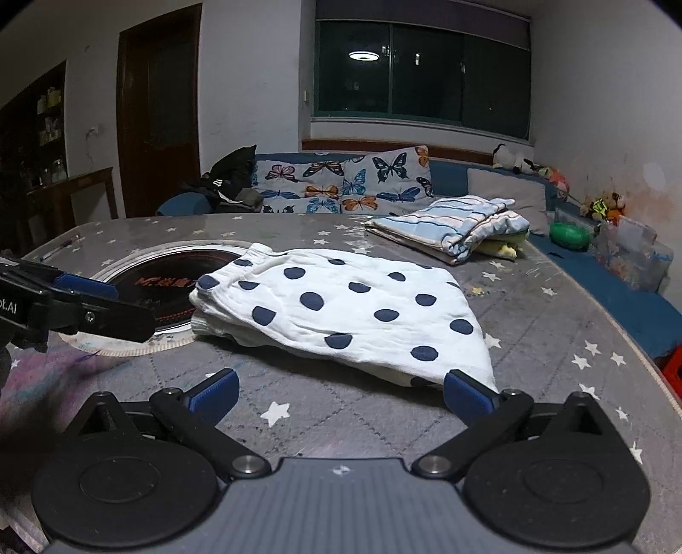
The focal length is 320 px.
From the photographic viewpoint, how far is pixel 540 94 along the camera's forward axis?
2007 millimetres

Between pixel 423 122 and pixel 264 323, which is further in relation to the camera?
pixel 423 122

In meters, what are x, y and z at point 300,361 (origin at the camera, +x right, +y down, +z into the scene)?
(-0.033, 0.049, 0.247)

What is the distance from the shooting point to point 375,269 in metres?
0.330

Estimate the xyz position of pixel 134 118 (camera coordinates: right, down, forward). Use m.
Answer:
(-1.877, -1.635, 2.057)

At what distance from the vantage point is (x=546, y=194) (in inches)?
70.86

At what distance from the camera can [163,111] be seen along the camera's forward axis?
2.078 m

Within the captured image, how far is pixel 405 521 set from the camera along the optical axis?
4.2 cm

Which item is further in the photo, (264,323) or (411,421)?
(264,323)

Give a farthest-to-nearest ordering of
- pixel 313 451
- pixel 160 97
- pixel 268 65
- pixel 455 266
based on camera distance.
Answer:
pixel 160 97, pixel 268 65, pixel 455 266, pixel 313 451

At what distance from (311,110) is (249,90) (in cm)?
65.7

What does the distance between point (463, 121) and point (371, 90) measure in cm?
89.0

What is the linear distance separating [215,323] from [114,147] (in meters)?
3.046

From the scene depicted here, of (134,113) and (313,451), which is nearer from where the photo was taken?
(313,451)

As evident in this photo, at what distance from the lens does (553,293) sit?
0.354 m

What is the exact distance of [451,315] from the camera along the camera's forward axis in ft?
0.832

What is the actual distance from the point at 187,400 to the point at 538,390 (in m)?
0.241

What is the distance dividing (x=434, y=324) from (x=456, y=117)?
2933mm

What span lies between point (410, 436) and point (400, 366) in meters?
0.047

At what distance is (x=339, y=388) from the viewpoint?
221 mm

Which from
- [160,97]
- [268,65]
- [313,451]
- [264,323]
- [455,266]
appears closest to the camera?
[313,451]

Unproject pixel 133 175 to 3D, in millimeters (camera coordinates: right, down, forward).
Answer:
(-1918, -1141, 2299)

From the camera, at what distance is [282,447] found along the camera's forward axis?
6.85 inches
